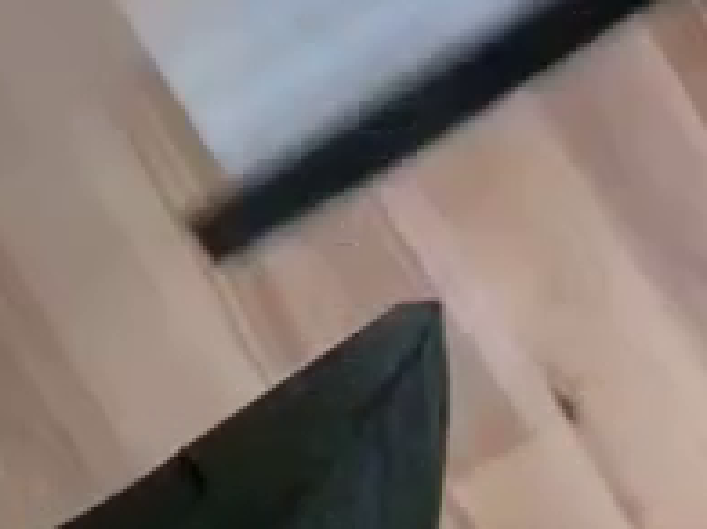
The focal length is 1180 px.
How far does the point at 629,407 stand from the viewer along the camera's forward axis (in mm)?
383

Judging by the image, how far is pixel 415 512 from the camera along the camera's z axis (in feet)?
0.314

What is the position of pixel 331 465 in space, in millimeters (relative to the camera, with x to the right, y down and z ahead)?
(-1, 12, 77)

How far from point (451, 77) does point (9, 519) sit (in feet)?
0.919

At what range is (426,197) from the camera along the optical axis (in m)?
0.383

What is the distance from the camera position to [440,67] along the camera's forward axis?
0.657 feet

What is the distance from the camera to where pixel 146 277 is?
0.403 metres

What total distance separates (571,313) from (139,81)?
0.515 ft

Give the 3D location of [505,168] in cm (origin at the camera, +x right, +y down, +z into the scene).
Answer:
(5.0, -3.1, 37.7)

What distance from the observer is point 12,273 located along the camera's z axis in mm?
410

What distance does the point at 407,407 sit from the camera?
9.1 cm

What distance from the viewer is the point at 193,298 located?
402mm

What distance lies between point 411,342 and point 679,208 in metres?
0.290

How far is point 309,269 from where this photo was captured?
0.394m

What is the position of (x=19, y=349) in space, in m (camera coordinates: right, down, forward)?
(-0.103, 0.026, 0.414)
